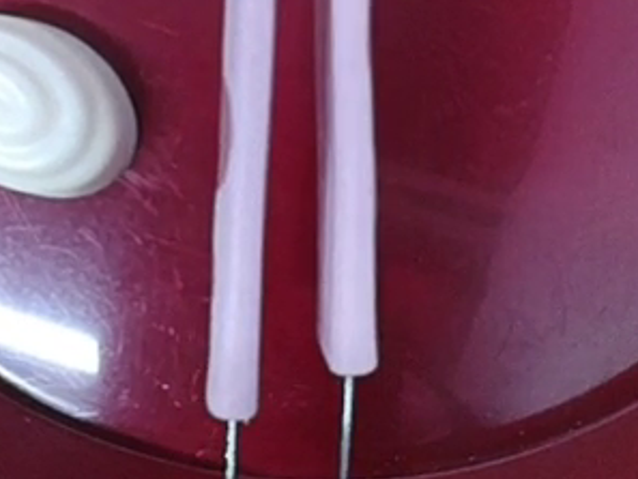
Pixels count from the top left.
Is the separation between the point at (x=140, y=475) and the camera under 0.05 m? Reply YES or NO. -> NO
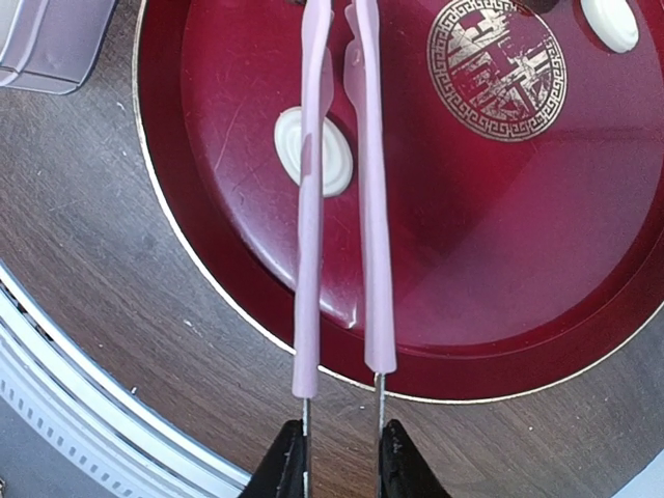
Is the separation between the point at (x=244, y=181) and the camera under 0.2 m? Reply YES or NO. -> YES
